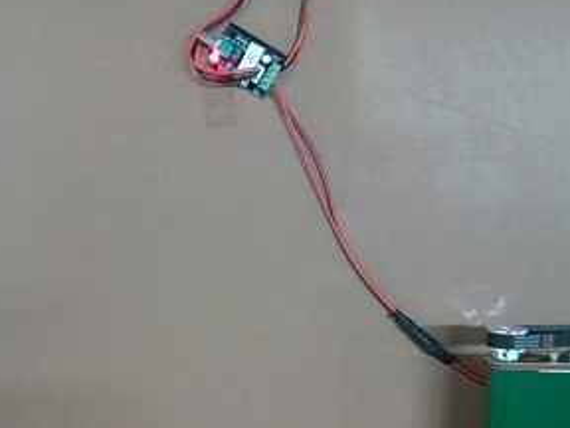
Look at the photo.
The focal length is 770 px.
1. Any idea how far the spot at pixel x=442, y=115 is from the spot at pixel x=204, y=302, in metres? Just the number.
0.225
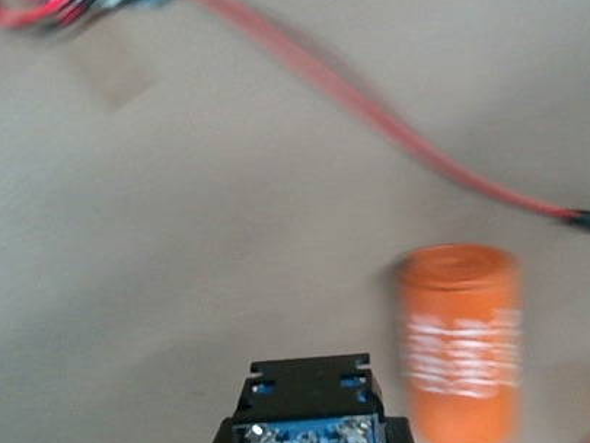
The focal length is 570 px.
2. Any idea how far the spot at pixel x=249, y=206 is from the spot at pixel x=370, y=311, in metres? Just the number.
0.073
